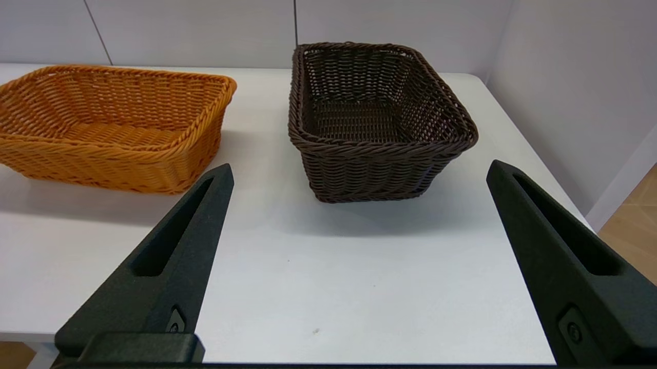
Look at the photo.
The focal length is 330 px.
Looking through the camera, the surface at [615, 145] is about 38cm away.
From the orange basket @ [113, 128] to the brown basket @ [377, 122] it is 41cm.
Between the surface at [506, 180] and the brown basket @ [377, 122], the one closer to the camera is the surface at [506, 180].
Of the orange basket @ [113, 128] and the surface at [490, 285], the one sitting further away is the orange basket @ [113, 128].
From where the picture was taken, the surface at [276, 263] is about 32cm away.
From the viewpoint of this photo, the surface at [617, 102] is 38cm away.
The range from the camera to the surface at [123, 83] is 48cm.
